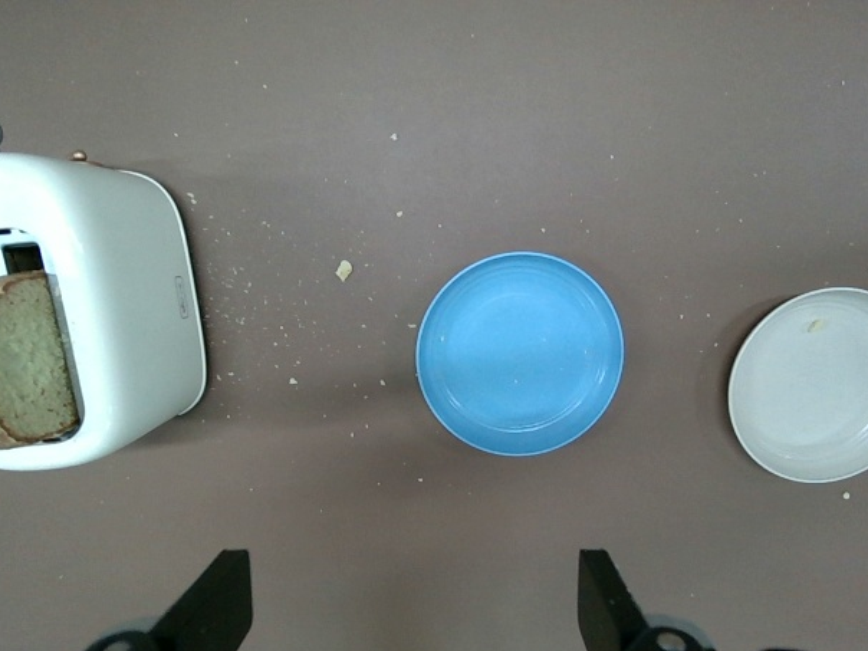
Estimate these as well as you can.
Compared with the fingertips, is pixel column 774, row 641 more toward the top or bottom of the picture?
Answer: bottom
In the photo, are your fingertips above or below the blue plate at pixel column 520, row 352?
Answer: below
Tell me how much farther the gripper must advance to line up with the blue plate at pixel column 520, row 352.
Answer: 0.391 meters
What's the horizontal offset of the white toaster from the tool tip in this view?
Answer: 0.232 meters left
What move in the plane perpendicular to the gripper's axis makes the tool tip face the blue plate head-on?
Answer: 0.077 meters right / 0.027 meters up
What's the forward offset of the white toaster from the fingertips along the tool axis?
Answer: 0.252 meters
